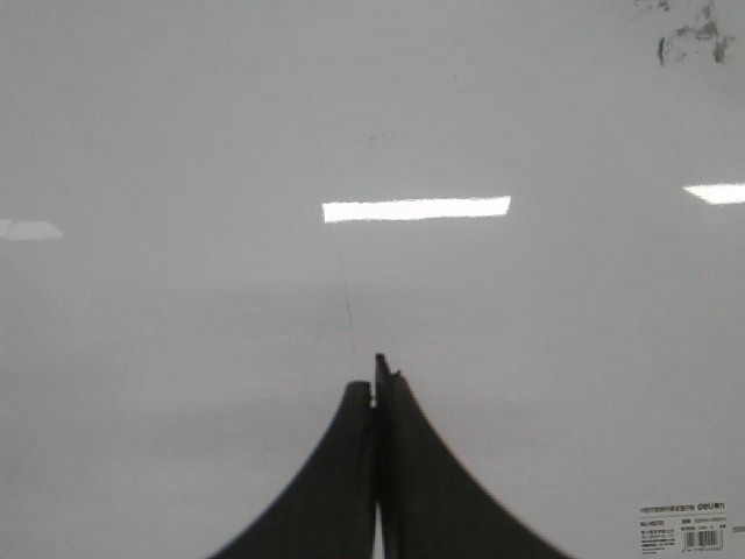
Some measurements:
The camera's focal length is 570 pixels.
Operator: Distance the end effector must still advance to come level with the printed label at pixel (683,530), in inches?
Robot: 5.2 inches
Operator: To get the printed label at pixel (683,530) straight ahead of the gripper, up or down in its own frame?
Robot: down
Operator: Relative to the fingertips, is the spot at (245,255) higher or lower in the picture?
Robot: higher
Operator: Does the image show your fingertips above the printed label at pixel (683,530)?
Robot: yes
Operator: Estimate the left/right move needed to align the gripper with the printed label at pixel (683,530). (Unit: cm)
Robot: 15.7 centimeters to the right
